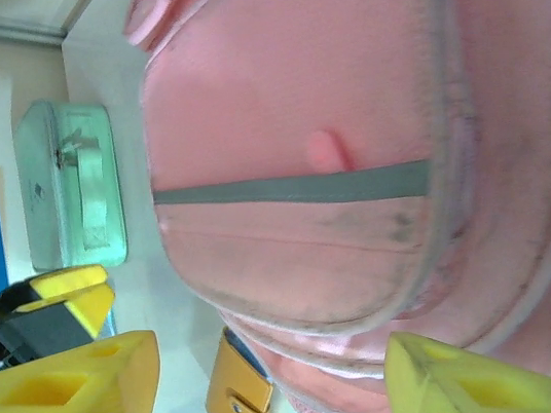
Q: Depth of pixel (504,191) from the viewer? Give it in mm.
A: 125 mm.
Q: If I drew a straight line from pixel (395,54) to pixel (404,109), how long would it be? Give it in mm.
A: 17 mm.
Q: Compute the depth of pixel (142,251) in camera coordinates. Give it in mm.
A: 564 mm.
